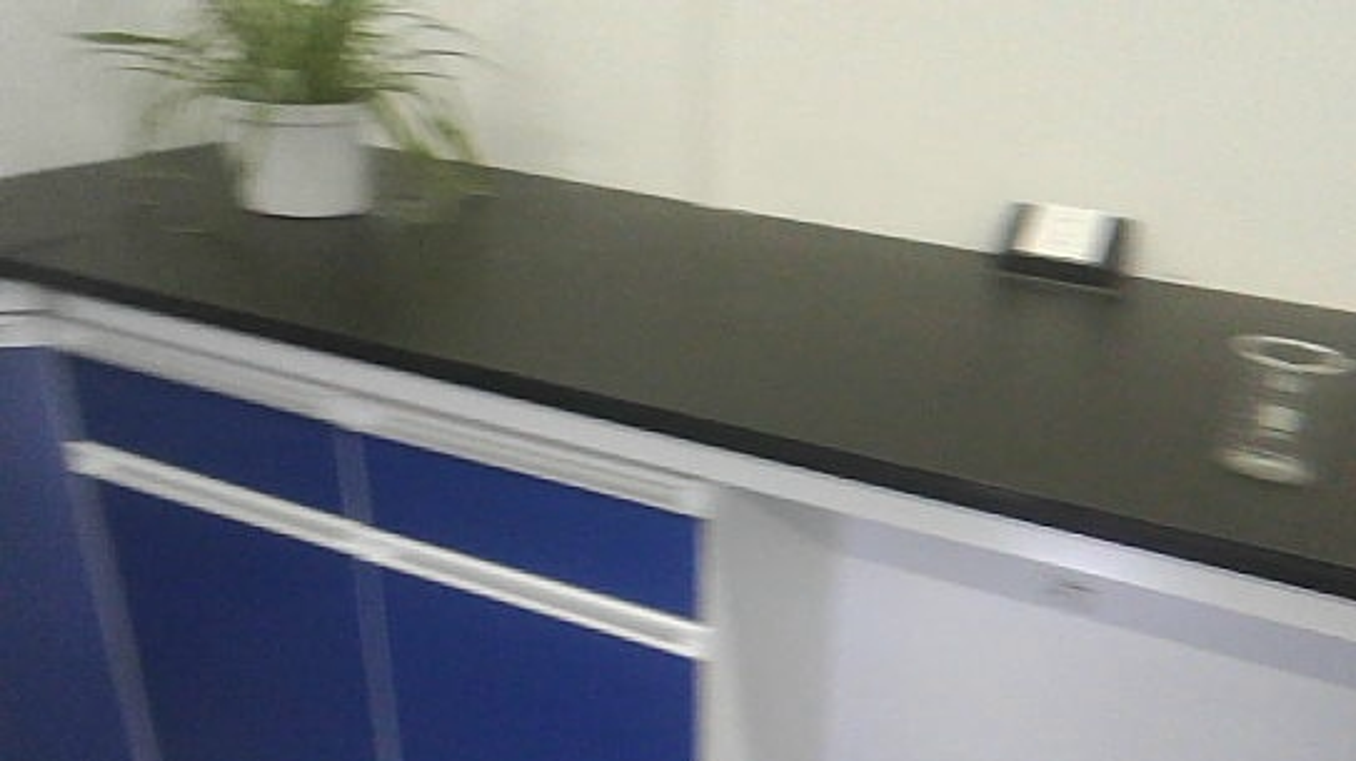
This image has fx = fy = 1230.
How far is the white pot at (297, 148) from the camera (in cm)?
139.9
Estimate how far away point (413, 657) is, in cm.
127.7
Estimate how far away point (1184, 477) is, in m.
0.965
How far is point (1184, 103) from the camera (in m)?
1.411
